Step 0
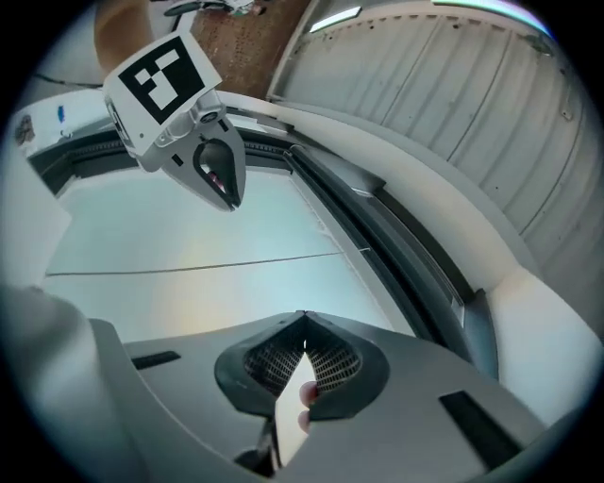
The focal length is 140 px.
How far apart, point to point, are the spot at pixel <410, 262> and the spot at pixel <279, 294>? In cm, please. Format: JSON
{"result_cm": 21.3}

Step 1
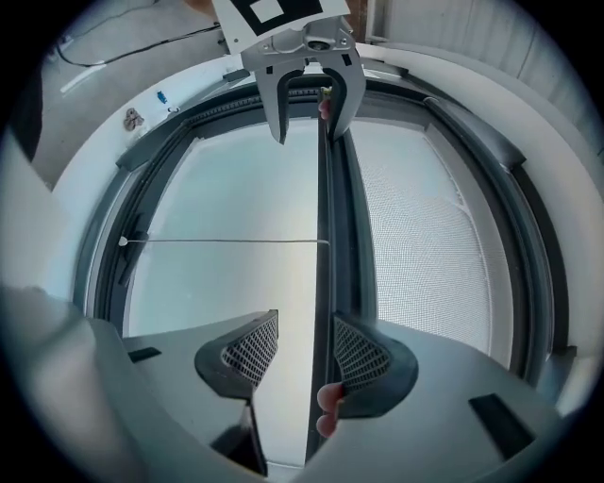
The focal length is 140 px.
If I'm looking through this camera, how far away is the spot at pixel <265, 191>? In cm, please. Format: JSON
{"result_cm": 24.4}

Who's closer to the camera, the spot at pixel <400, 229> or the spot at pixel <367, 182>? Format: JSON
{"result": "spot at pixel <400, 229>"}

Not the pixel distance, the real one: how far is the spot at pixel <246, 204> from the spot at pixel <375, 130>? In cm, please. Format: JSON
{"result_cm": 37.3}

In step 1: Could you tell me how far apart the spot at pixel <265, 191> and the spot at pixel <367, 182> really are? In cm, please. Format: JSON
{"result_cm": 18.5}

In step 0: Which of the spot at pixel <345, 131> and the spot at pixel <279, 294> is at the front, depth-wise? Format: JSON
{"result": "spot at pixel <279, 294>"}

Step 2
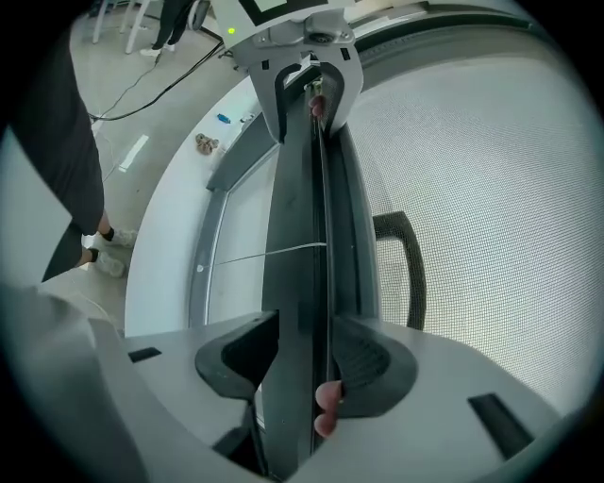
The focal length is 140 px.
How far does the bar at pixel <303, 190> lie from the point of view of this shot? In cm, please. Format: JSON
{"result_cm": 14.2}

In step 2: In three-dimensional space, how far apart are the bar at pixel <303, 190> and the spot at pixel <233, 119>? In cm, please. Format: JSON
{"result_cm": 110.2}

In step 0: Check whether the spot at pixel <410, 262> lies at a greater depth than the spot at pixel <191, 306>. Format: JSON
{"result": true}

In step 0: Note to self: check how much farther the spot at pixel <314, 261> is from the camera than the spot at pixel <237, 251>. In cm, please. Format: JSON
{"result_cm": 5.5}

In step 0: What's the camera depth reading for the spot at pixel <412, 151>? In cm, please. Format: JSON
{"result_cm": 72.0}

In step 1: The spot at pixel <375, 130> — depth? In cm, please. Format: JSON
{"result_cm": 29.6}

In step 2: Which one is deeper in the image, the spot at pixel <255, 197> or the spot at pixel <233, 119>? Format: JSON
{"result": "spot at pixel <233, 119>"}

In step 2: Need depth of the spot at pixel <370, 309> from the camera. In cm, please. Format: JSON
{"result_cm": 9.7}

